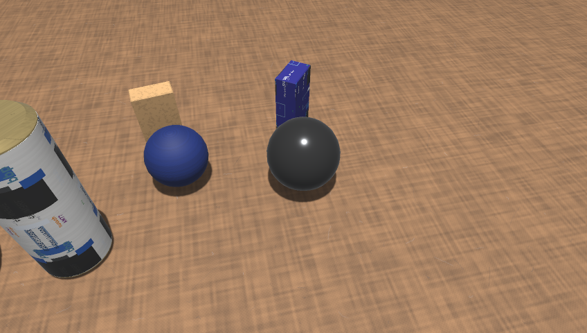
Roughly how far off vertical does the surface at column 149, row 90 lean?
90°.
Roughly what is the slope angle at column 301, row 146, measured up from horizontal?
36°.
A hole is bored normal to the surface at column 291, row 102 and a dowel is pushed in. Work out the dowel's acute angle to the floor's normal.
90°.
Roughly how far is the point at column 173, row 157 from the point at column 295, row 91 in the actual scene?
128 mm.
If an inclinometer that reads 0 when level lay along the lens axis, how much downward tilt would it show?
47°.
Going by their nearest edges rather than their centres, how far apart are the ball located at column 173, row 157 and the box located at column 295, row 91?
81 mm.
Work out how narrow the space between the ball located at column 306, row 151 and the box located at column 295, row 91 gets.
22 mm.
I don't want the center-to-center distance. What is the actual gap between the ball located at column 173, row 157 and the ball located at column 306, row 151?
54 mm.
